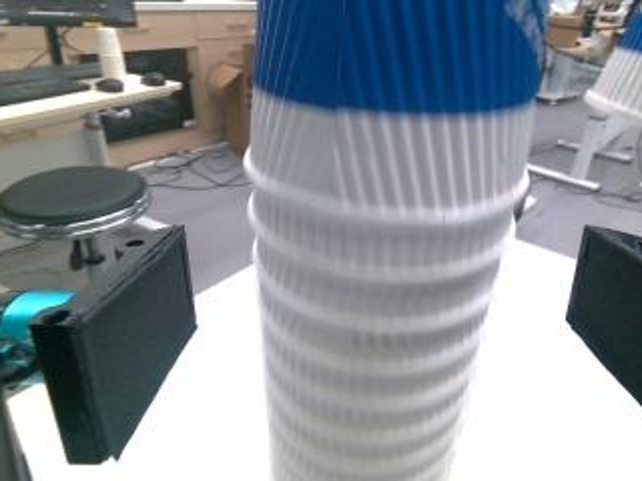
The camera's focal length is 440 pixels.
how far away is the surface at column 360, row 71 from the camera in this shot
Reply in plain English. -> I'd estimate 0.081 m.
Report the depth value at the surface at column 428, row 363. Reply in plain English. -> Its depth is about 0.116 m.
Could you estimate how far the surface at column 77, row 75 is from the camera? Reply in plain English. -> Looks like 1.537 m.
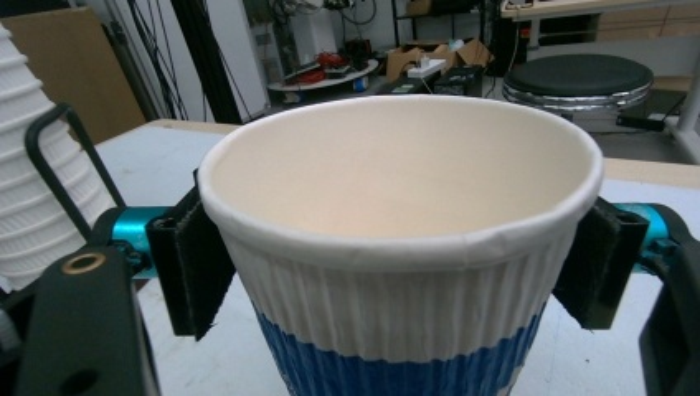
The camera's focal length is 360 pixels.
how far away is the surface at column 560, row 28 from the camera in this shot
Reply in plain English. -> I'd estimate 1.512 m.
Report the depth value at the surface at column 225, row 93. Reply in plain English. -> Its depth is about 1.364 m.
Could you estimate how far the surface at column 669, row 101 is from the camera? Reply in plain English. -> Looks like 1.640 m.
